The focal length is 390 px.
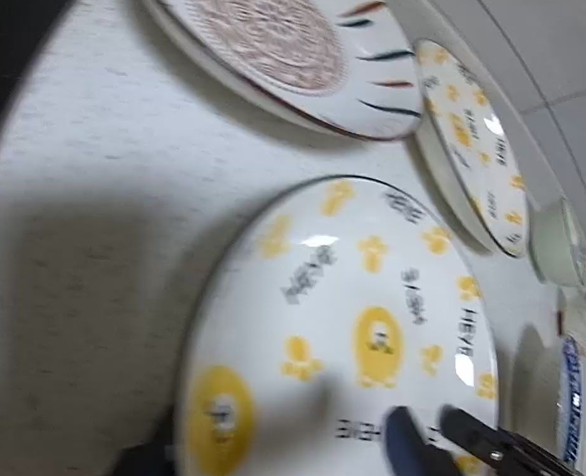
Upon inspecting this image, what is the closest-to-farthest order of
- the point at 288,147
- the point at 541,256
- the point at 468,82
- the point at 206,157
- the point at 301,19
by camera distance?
the point at 206,157 < the point at 288,147 < the point at 301,19 < the point at 468,82 < the point at 541,256

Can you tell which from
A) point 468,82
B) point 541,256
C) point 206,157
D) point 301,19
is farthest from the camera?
point 541,256

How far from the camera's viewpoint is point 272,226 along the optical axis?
0.140m

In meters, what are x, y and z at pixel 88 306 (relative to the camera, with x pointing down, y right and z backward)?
(0.020, -0.068, -0.114)

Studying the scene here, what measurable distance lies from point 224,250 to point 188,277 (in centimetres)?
2.0

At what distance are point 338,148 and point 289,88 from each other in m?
0.045

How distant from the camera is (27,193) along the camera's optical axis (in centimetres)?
11.0

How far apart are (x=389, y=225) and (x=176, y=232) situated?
10.2cm

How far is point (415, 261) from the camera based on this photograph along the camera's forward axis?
0.198 m

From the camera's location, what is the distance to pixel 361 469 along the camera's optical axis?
154 mm

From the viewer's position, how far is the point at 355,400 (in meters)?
0.164

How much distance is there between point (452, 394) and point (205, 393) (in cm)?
16.0

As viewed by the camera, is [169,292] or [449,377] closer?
[169,292]

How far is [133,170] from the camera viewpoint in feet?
0.452

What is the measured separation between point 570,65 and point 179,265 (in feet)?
1.402

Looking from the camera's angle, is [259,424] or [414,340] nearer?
[259,424]

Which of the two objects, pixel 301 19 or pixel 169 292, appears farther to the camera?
pixel 301 19

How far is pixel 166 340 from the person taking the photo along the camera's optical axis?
128 mm

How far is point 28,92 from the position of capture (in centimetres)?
11.6

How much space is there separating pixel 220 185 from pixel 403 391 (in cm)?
13.8

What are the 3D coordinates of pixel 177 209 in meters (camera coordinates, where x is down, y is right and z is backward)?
(-0.012, -0.045, -0.146)

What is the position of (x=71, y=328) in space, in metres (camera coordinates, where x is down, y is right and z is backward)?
(0.027, -0.072, -0.109)

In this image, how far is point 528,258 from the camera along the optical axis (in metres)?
0.421
